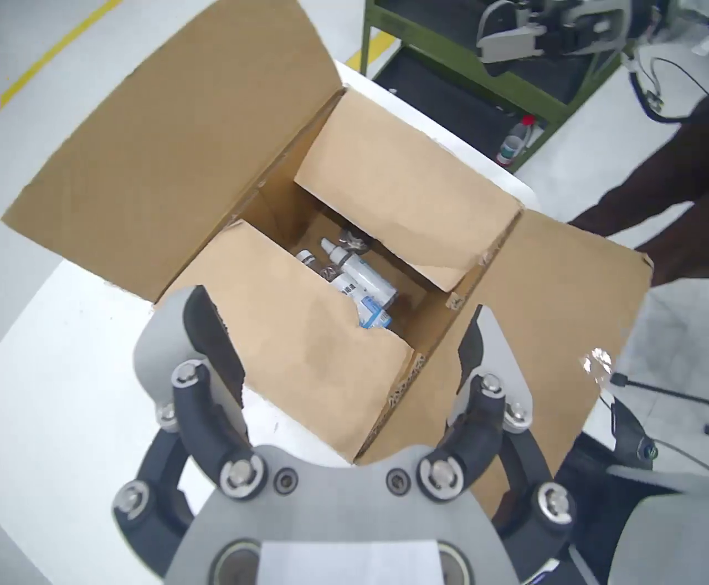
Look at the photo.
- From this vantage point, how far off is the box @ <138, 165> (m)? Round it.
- 0.22 m.
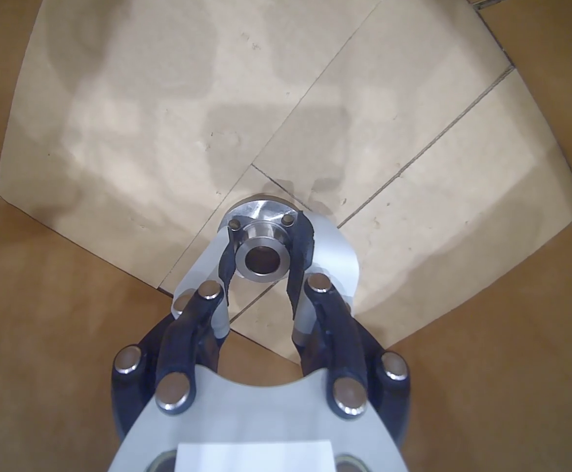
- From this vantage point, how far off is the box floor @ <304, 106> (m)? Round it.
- 0.11 m.
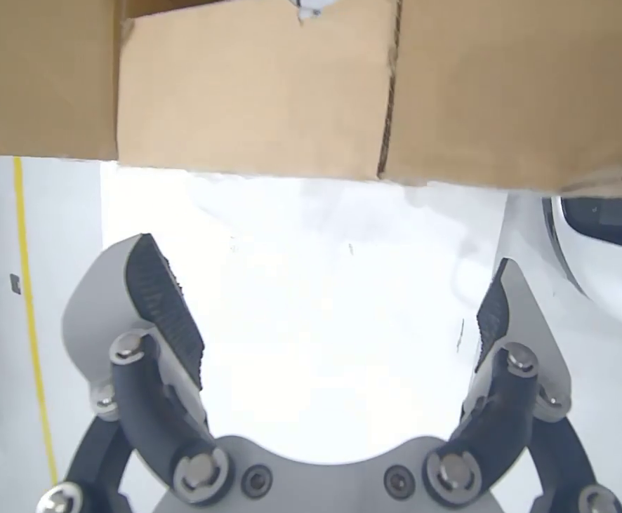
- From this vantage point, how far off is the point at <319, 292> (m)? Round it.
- 0.41 m.
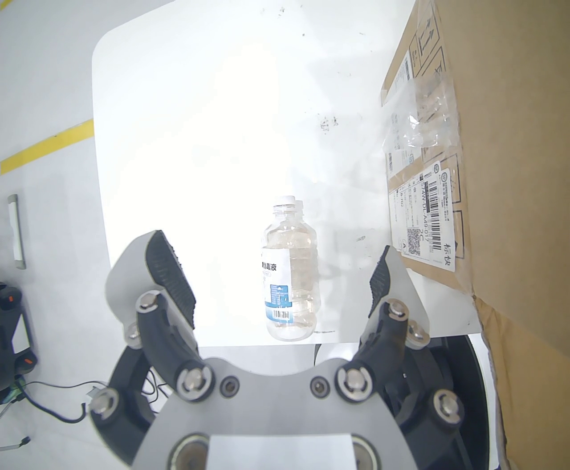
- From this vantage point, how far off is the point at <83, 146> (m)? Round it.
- 1.09 m.
